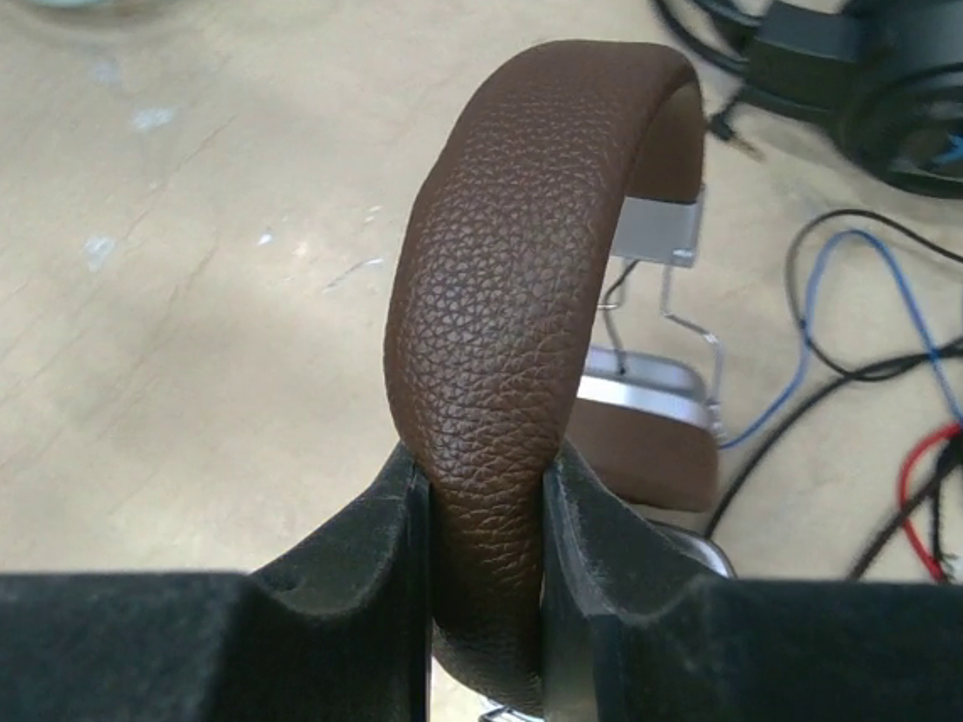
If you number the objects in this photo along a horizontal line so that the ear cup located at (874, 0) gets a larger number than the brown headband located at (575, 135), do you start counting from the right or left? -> Left.
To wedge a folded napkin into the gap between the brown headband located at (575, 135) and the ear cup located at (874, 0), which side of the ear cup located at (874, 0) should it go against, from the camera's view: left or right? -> Left.
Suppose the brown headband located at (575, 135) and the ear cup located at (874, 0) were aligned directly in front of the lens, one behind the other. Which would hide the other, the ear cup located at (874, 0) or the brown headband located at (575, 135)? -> The brown headband.
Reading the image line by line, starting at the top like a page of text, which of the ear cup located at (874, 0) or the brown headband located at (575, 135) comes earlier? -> The ear cup.
